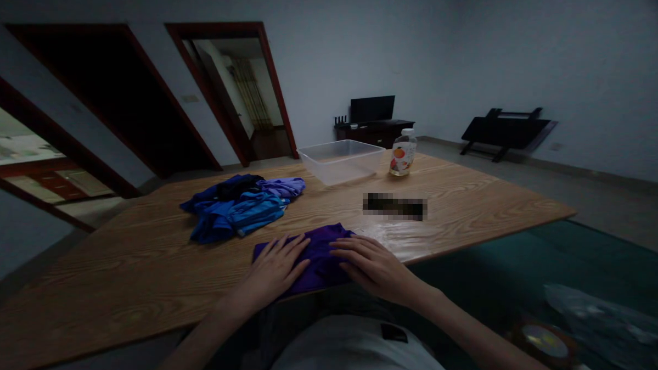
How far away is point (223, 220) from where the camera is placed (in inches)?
17.34

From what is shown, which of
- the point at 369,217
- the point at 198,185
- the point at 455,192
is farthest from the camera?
the point at 198,185

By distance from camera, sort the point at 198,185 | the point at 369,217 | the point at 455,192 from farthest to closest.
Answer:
the point at 198,185 > the point at 455,192 > the point at 369,217

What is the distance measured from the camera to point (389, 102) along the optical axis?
259.7cm

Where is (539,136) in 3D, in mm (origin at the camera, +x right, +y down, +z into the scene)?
(2183, -666, 1777)

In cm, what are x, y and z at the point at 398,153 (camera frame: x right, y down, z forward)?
(26.7, -16.2, 65.6)

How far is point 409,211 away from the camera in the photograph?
451mm

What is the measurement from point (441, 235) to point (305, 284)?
1.148 feet

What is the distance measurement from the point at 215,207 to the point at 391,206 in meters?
0.524

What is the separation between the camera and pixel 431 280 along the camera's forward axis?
590 millimetres

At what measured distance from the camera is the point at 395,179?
0.692m

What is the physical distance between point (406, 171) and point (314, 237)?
20.92 inches

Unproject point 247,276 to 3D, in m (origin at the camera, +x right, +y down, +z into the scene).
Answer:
(-0.140, 0.210, 0.285)

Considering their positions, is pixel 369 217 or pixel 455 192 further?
pixel 455 192

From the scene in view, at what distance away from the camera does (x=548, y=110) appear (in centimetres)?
168.2

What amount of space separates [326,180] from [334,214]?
24.5 centimetres

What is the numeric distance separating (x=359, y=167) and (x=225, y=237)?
645 millimetres

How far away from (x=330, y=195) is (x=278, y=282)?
0.384 meters

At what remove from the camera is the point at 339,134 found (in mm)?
2659

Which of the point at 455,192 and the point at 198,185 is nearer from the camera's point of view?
the point at 455,192

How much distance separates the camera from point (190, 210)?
0.592m

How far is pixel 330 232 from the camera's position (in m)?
0.415
